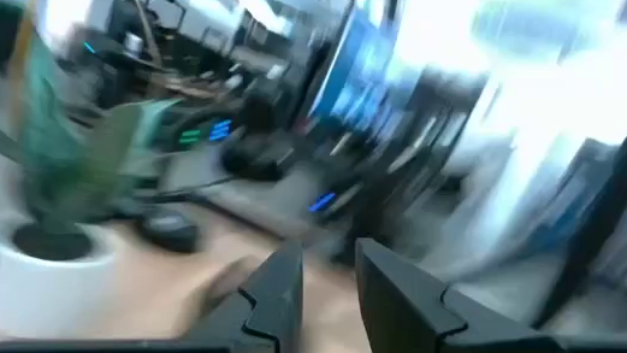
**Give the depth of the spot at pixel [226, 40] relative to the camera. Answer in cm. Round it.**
In camera coordinates, the spot at pixel [226, 40] has a depth of 445cm.

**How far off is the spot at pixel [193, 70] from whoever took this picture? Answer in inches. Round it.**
From where the picture was taken, the spot at pixel [193, 70] is about 176in away.

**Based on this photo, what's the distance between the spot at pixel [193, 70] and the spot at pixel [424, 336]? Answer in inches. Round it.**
The 3D distance between the spot at pixel [193, 70] and the spot at pixel [424, 336] comes to 189in.

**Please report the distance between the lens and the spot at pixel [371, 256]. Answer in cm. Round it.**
The spot at pixel [371, 256] lies at roughly 9cm from the camera.

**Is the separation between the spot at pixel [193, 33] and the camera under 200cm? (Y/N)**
N

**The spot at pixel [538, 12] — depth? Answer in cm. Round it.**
From where the picture was taken, the spot at pixel [538, 12] is about 319cm away.

